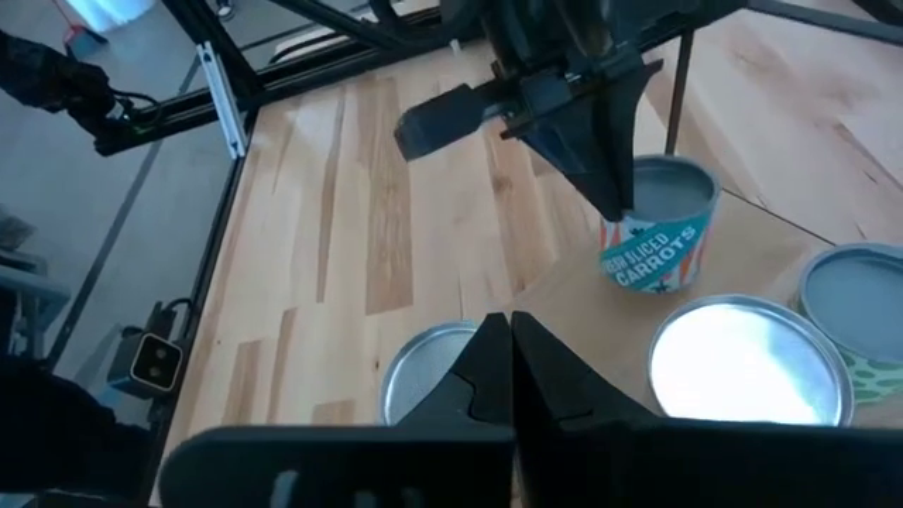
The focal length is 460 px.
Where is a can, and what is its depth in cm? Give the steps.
Location: (653, 244)
Edges: (638, 289), (674, 157)
Size in the image = sqrt((674 - 638)^2 + (289 - 157)^2) = 137 px
Real size: about 8.5 cm
Distance = focal length * real size / size in the image = 460 * 8.5 / 137 = 28.5 cm
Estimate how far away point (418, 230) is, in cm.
45.9
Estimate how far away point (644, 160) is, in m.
0.287
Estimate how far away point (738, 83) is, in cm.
45.7
